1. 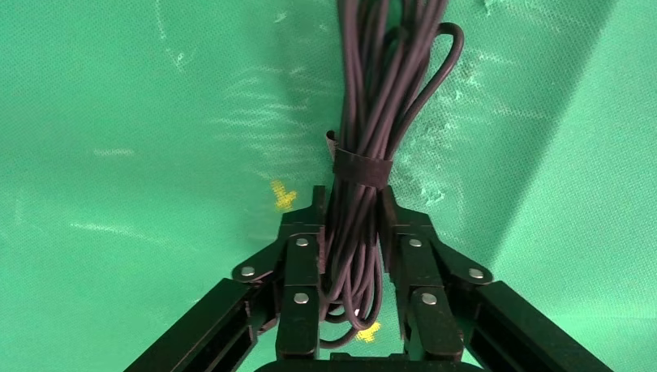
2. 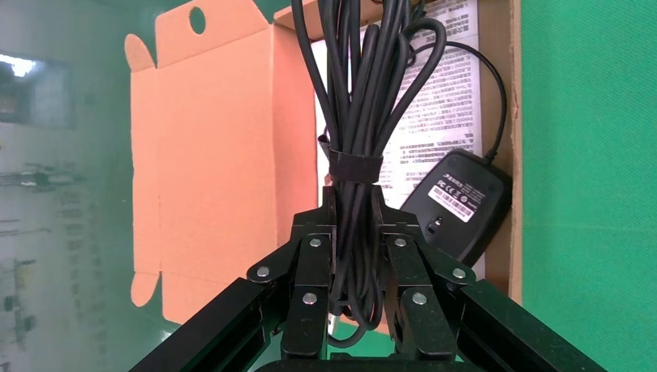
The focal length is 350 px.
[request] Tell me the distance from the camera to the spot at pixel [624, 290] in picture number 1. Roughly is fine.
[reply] 18 cm
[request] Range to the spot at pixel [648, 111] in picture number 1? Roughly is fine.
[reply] 16 cm
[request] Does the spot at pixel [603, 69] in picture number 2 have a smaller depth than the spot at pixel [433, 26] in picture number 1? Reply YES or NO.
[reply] NO
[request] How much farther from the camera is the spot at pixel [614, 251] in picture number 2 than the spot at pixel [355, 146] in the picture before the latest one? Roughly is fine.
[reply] 5 cm
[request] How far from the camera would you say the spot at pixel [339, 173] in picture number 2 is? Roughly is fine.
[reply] 14 cm
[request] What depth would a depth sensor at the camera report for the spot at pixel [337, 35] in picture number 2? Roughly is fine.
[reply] 14 cm
